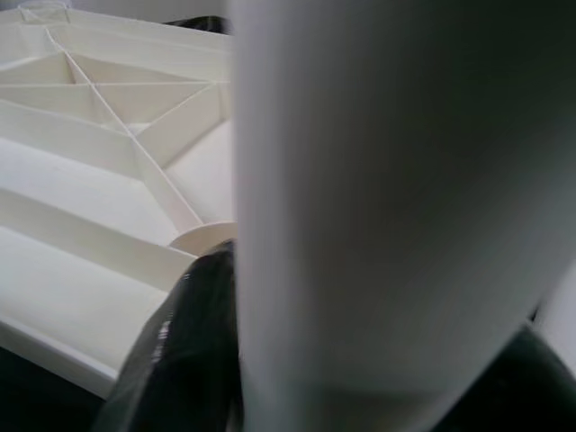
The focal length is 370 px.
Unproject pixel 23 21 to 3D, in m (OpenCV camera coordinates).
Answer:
(-0.244, -0.173, 0.335)

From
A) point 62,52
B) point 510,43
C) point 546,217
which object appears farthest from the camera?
point 62,52

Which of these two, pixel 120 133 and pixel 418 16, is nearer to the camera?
pixel 418 16

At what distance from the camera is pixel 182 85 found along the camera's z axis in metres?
0.240

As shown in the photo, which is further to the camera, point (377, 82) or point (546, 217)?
point (546, 217)

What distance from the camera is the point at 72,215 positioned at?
0.426 ft

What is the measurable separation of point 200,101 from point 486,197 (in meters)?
0.205

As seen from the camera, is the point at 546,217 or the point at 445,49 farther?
the point at 546,217

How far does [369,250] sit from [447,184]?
0.053 ft

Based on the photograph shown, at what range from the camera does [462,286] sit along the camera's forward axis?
6.3 cm

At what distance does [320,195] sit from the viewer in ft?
0.201

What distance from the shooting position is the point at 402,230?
0.058 m

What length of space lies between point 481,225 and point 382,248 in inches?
0.77

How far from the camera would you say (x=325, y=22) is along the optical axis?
0.057 m

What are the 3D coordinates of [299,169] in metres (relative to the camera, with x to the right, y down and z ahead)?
(0.002, -0.007, 0.065)

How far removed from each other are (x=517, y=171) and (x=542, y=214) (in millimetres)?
22

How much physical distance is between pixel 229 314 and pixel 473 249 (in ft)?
0.144

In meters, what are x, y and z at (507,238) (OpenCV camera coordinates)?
(0.042, 0.006, 0.070)

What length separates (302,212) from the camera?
63 mm

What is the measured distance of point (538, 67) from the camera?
0.052m

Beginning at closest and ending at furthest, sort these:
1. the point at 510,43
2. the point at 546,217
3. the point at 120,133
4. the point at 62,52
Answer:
the point at 510,43
the point at 546,217
the point at 120,133
the point at 62,52

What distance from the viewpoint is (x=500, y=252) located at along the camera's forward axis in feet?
0.229
